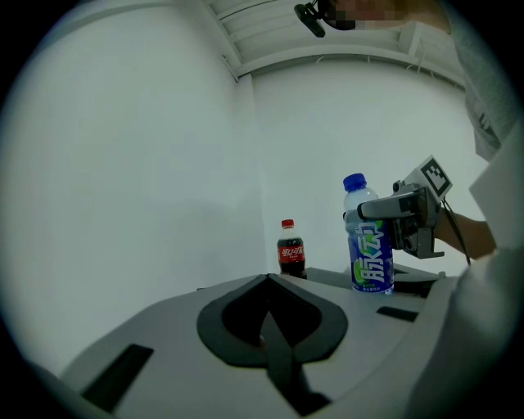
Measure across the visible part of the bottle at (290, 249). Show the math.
True span ≈ 5.5 cm
Opposite edges: (277, 251), (302, 248)
Apparent span = √((302 - 277)² + (251 - 248)²) = 25 px
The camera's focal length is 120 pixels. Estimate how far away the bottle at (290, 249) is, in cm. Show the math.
Distance from the camera = focal length · true span / apparent span = 120 · 5.5 / 25 = 26.4 cm
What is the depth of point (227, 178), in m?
0.602
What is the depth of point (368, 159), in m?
0.493
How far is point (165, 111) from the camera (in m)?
0.283
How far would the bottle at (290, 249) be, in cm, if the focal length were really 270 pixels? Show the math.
Distance from the camera = focal length · true span / apparent span = 270 · 5.5 / 25 = 59.4 cm
